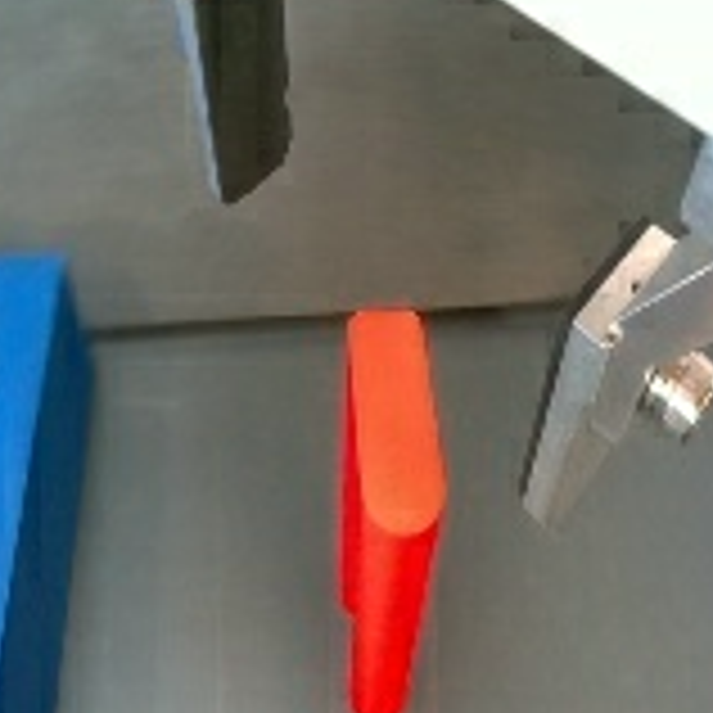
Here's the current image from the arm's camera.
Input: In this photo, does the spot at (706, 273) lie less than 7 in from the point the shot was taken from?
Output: Yes
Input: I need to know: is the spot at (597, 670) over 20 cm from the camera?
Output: Yes
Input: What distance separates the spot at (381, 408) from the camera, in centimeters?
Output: Roughly 17.5 cm.
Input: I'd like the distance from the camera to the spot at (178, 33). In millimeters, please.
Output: Roughly 299 mm.
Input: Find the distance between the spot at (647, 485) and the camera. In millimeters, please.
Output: About 288 mm.
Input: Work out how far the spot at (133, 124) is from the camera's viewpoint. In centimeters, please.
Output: Somewhere near 30.1 cm.
